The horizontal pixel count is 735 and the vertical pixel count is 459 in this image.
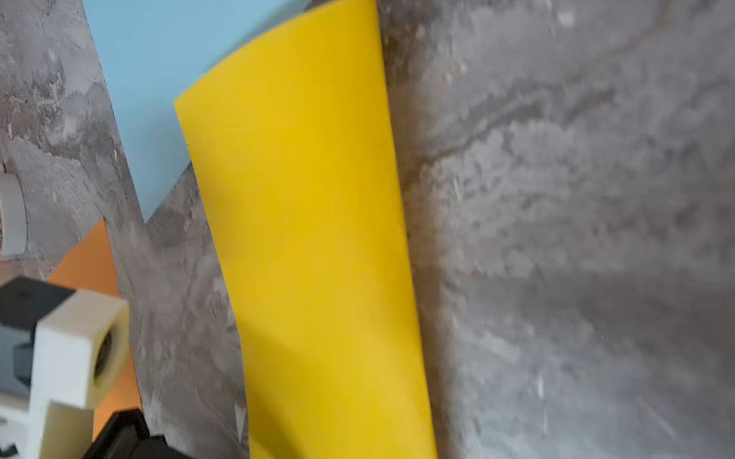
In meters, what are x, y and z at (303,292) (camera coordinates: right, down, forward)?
(-0.025, 0.021, 0.163)

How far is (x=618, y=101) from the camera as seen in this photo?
0.111m

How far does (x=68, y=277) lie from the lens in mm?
379

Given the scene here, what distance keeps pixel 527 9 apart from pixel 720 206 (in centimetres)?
5.7

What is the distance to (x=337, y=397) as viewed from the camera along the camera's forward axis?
0.161 metres

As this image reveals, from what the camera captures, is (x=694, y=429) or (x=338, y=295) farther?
(x=338, y=295)

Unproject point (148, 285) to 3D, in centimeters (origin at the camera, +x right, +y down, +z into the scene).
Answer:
(-14.1, 3.3, 26.9)

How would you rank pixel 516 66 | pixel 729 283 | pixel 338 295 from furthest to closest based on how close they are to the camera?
1. pixel 338 295
2. pixel 516 66
3. pixel 729 283

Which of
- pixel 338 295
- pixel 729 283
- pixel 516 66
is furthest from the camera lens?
pixel 338 295

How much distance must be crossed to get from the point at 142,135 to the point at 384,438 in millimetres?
211

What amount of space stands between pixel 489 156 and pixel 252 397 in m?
0.138

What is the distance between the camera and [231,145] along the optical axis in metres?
0.165

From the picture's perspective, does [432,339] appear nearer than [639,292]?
No

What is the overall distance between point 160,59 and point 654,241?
9.01 inches

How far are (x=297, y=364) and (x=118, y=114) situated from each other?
0.206m

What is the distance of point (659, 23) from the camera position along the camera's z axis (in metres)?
0.106

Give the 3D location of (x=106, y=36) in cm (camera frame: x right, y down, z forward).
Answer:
(-16.9, -11.6, 27.6)

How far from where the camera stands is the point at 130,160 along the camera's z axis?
270mm

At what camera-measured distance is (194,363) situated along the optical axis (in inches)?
9.36

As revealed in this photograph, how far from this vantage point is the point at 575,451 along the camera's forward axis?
119 millimetres

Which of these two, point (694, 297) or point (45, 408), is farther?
point (45, 408)

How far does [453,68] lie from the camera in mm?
133

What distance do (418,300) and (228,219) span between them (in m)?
0.084
